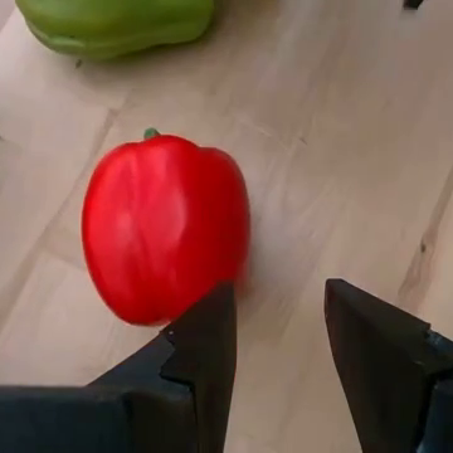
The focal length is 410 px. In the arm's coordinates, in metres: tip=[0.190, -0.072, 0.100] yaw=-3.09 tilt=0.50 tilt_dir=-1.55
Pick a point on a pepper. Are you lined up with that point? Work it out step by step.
Pepper: pixel (164, 227)
Where the gripper would land: (256, 296)
Error right in the image ≈ -0.039 m
Error up in the image ≈ 0.028 m
Image right, in the arm's axes = (cos(yaw), sin(yaw)) = (cos(-3.09), sin(-3.09)) = (-0.999, -0.052)
Image up, in the arm's axes = (-sin(yaw), cos(yaw)) = (0.052, -0.999)
Move = error right · image right + error up · image up = -0.039 · (-0.999, -0.052) + 0.028 · (0.052, -0.999) = (0.040, -0.026) m
New position = tip + move = (0.190, -0.072) + (0.040, -0.026) = (0.230, -0.098) m
Distance to move = √(0.040² + (-0.026)²) = 0.048 m
Lined up (within 0.02 m)? 0.048 ≥ 0.02, so no
